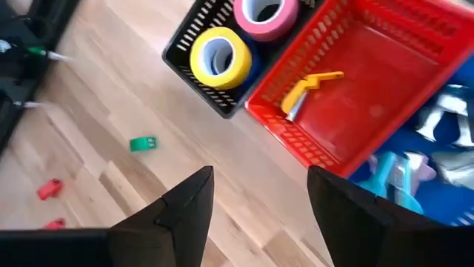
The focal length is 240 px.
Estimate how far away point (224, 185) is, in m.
0.304
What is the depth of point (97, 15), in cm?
37.9
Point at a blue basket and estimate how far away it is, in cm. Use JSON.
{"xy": [437, 159], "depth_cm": 20.4}
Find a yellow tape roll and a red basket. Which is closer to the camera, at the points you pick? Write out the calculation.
Yellow tape roll: at (218, 58), depth ≈ 27.3 cm
Red basket: at (370, 111), depth ≈ 23.3 cm
Comparison: 23.3 < 27.3
Answer: red basket
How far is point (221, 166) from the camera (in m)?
0.304
